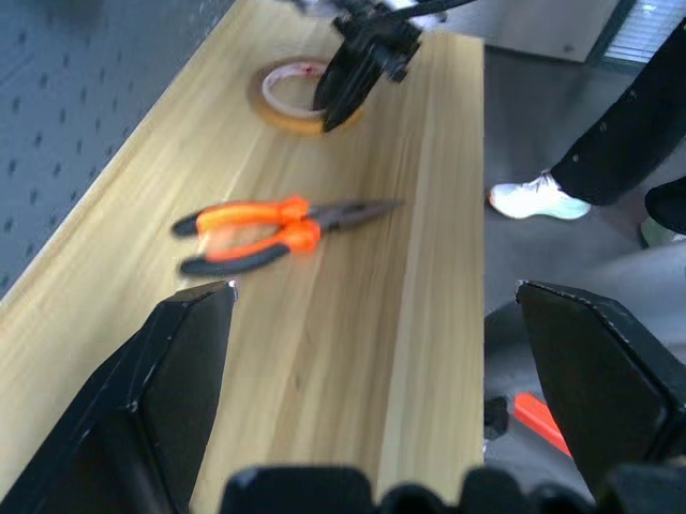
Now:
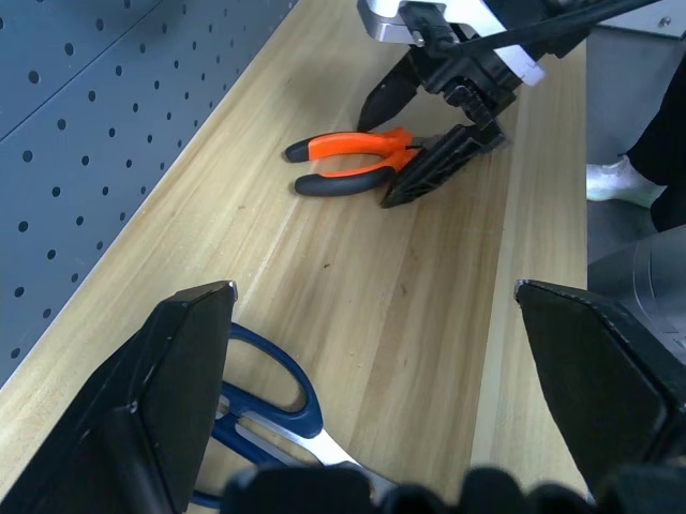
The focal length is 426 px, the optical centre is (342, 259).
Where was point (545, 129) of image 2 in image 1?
[444, 187]
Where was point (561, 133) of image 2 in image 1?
[460, 191]
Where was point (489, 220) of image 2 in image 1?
[388, 292]
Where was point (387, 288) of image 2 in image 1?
[280, 380]
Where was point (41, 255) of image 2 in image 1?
out of view
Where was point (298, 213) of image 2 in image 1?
hidden
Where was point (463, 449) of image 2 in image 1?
out of view
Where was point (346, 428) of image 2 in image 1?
out of view
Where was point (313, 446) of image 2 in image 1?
out of view
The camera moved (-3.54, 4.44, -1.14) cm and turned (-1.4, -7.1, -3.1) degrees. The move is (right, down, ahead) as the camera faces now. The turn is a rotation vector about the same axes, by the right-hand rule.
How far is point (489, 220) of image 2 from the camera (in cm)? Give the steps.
Match in image 1: (388, 292)
Lens distortion: small
With the camera's turn undone = (388, 292) rotated by (1.4, 7.1, 3.1) degrees = (441, 286)
Parallax in y = 286 - 220 = 66 px
Pixels from centre = 286 - 259 = 27 px
Depth = (focal length * move down - pixels from centre * move ahead) / parallax = (426 * 4.44 - 27 * (-1.14)) / 66 = (1891.44 - (-30.78)) / 66 = 1922.22 / 66 = 29.1 cm
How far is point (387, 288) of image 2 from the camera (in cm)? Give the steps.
Match in image 1: (280, 380)
Lens distortion: small
With the camera's turn undone = (280, 380) rotated by (1.4, 7.1, 3.1) degrees = (327, 366)
Parallax in y = 366 - 288 = 78 px
Pixels from centre = 366 - 259 = 107 px
Depth = (focal length * move down - pixels from centre * move ahead) / parallax = (426 * 4.44 - 107 * (-1.14)) / 78 = (1891.44 - (-121.98)) / 78 = 2013.42 / 78 = 25.8 cm
